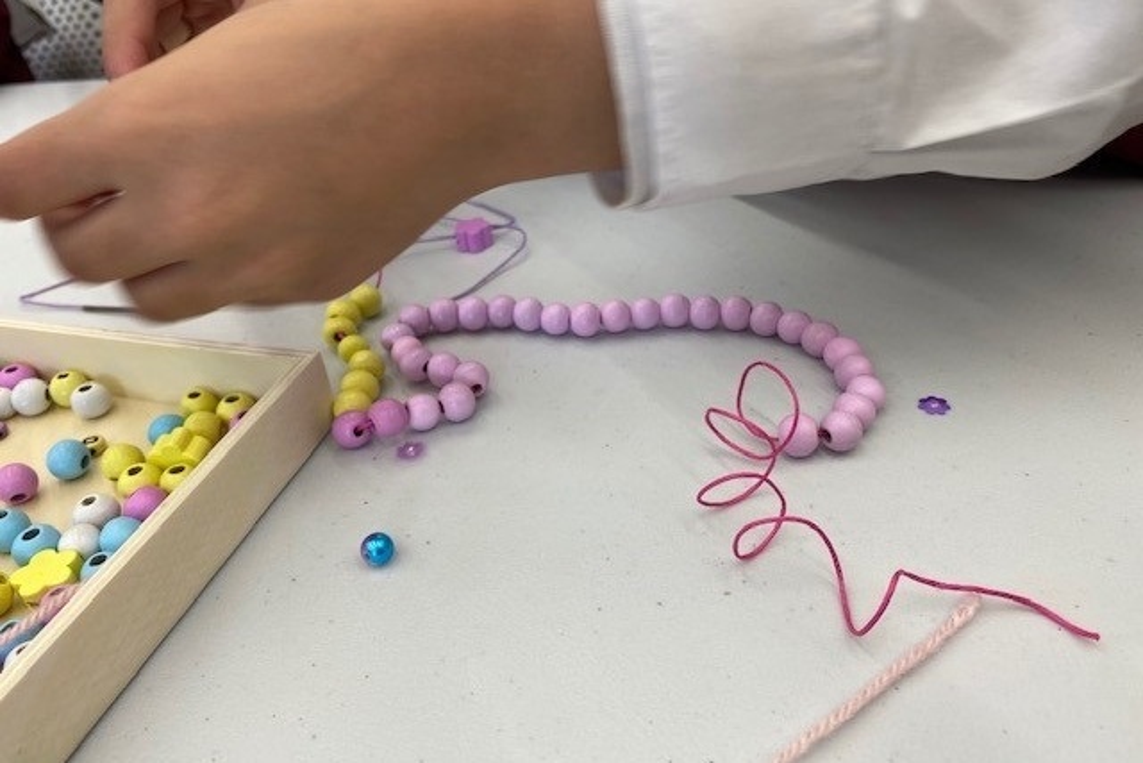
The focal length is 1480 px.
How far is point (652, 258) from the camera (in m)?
0.449
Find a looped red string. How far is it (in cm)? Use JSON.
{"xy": [804, 522], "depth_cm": 34.2}
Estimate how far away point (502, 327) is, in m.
0.425
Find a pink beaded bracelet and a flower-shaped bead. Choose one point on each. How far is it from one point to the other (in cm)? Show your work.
Pink beaded bracelet: at (606, 322), depth ≈ 41.1 cm
Flower-shaped bead: at (45, 574), depth ≈ 35.4 cm
Difference in the image plane ≈ 14.9 cm
Depth difference = 41.1 - 35.4 = 5.7 cm
Total distance = sqrt(difference in the image plane^2 + depth difference^2) = sqrt(14.9^2 + 5.7^2) = 16.0 cm
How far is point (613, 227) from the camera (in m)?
0.470
